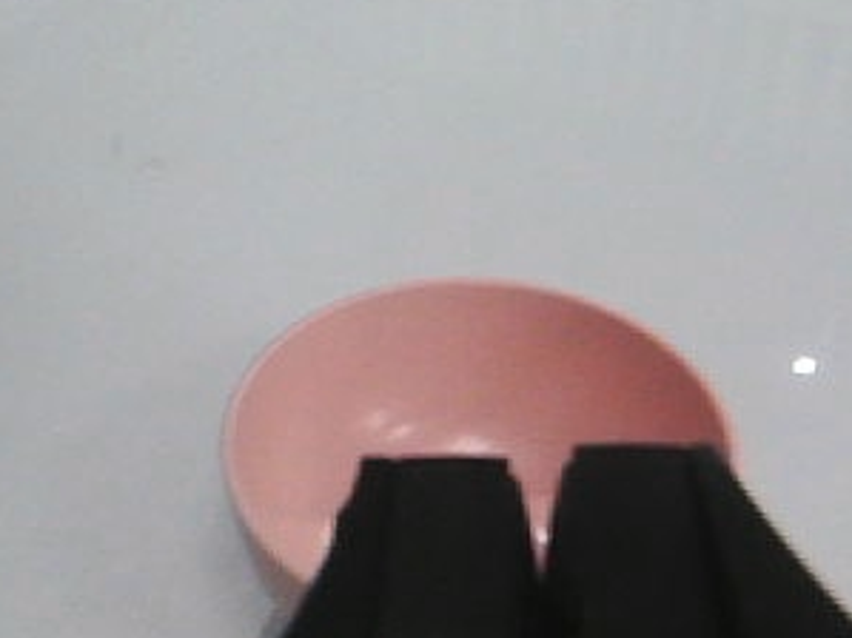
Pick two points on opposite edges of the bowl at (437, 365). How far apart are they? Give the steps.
Real span ≈ 13.2 cm
Edge pixels: (226, 455), (702, 383)
Span in the image = √((702 − 226)² + (455 − 383)²) = 481 px
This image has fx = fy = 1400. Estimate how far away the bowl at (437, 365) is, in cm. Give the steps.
Distance from the camera = focal length × real span ÷ span in the image = 1400 × 13.2 ÷ 481 = 38.4 cm
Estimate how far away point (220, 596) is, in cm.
39.1
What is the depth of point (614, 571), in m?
0.102
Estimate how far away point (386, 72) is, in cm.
67.0
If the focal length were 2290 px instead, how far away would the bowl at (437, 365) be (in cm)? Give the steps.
Distance from the camera = focal length × real span ÷ span in the image = 2290 × 13.2 ÷ 481 = 62.8 cm
